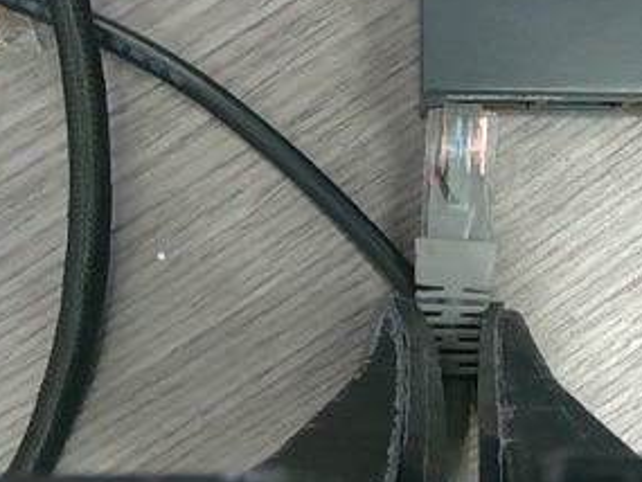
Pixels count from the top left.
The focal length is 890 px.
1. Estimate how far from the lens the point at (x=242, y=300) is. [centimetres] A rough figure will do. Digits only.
16
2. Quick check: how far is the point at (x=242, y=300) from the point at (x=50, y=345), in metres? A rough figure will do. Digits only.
0.03
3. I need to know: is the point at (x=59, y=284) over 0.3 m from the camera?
nope
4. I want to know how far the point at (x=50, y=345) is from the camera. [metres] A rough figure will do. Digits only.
0.16
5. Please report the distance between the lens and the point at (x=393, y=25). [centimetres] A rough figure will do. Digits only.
16
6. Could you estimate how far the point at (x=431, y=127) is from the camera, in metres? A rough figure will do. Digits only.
0.14
